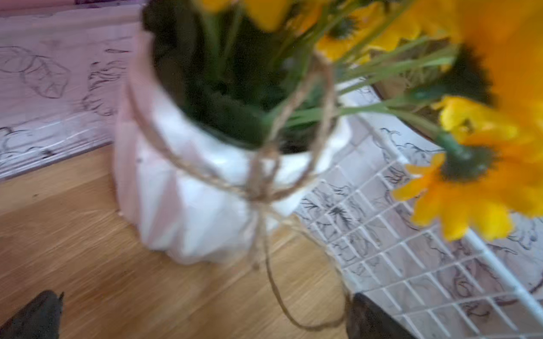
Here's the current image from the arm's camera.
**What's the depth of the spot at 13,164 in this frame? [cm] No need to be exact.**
14 cm

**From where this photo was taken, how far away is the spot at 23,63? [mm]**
161 mm

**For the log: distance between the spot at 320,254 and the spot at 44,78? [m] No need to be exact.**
0.21 m

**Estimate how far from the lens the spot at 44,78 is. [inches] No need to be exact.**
6 in

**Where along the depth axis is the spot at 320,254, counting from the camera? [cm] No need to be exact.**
19 cm

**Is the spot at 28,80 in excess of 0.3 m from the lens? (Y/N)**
N

